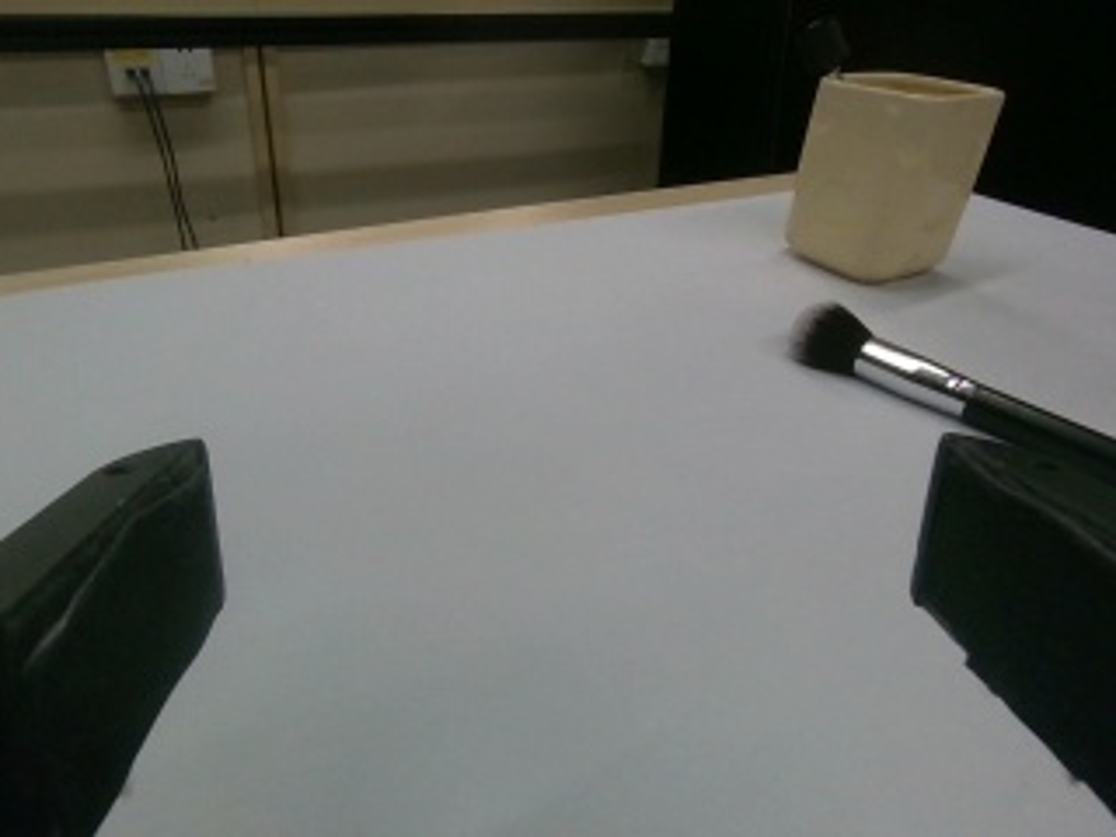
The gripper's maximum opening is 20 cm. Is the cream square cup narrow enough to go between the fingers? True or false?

True.

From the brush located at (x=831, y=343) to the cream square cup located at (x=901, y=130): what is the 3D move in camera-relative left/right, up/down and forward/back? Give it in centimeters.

Right by 6.3 cm, up by 12.3 cm, forward by 5.3 cm.

